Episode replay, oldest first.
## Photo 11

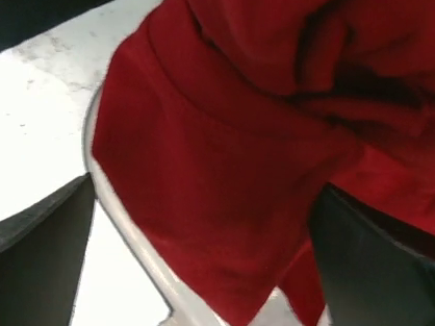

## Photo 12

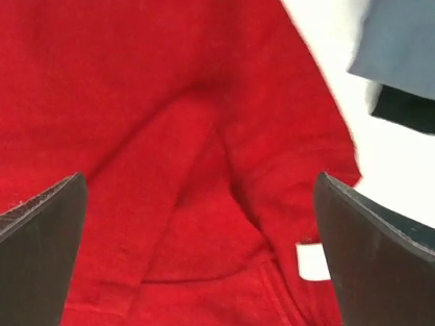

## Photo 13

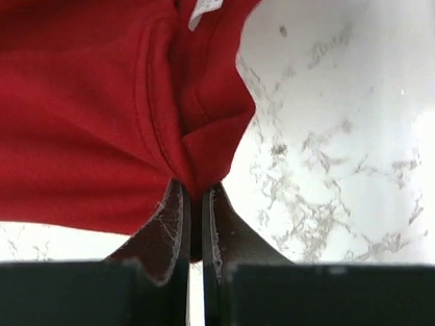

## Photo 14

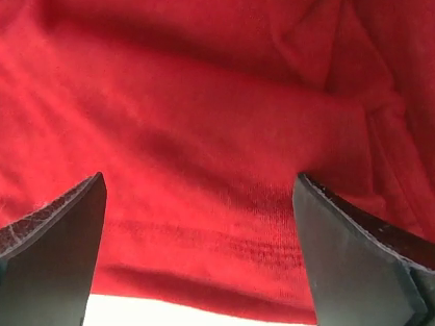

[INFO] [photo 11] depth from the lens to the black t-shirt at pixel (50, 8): 20.5 cm
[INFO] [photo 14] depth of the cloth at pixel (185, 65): 14.3 cm
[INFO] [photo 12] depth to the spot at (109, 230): 29.3 cm
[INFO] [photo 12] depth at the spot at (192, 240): 30.1 cm
